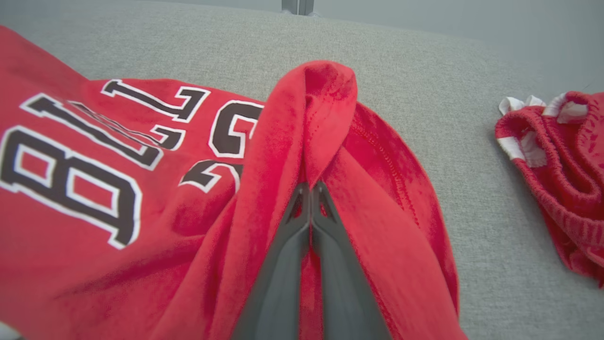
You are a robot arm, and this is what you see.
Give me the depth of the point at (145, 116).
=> 14.9 centimeters or so.
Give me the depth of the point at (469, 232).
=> 14.5 centimeters or so.
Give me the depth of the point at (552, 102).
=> 16.7 centimeters or so.
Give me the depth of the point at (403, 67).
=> 23.1 centimeters or so.
